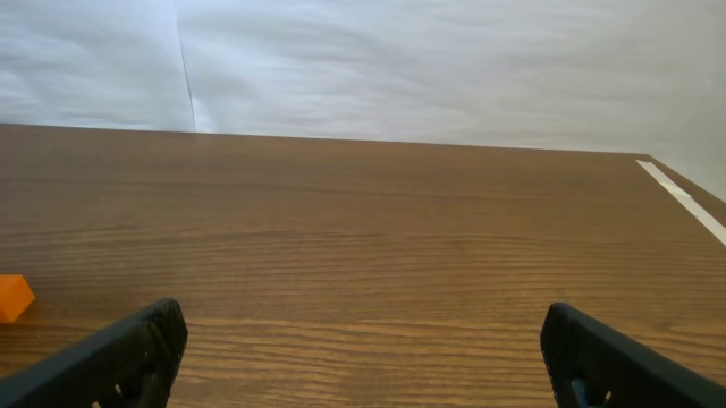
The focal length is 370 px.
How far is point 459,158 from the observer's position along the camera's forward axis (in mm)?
603

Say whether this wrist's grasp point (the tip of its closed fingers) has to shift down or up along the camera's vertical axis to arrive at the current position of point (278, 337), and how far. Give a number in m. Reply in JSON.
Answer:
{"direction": "down", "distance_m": 0.072}

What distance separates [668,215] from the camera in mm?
495

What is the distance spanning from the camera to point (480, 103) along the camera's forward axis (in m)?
0.605

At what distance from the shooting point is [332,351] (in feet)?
0.935

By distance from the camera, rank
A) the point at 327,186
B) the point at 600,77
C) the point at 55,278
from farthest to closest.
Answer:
the point at 600,77
the point at 327,186
the point at 55,278

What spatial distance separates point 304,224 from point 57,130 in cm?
46.9

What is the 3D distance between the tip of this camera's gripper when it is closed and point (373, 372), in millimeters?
195

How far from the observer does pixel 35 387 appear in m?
0.060

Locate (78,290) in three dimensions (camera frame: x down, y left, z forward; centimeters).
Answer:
(7.2, 24.4, 31.9)

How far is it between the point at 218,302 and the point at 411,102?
42.8 centimetres

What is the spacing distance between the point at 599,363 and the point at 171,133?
658 millimetres

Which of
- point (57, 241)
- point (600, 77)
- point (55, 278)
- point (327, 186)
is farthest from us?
point (600, 77)

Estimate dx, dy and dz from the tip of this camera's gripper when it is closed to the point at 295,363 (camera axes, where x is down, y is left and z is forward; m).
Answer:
(0.085, 0.049, 0.175)

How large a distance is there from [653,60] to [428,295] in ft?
1.816

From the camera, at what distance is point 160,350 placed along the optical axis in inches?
3.41

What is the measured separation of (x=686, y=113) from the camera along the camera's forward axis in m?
0.629

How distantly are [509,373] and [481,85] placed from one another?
1.480 ft

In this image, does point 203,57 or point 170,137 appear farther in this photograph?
point 170,137

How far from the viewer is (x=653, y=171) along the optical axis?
0.617 m

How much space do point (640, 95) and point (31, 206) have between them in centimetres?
87.2

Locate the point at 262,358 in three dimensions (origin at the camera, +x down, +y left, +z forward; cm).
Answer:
(11.3, 7.4, 27.7)

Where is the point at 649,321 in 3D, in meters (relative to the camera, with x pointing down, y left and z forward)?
(0.103, -0.261, 0.334)

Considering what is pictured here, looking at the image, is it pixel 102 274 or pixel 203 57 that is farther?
pixel 203 57

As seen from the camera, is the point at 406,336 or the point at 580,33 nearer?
the point at 406,336

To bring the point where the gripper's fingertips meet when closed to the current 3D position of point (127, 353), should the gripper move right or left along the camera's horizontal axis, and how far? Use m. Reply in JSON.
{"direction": "left", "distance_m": 0.048}

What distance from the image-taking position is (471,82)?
0.583 m
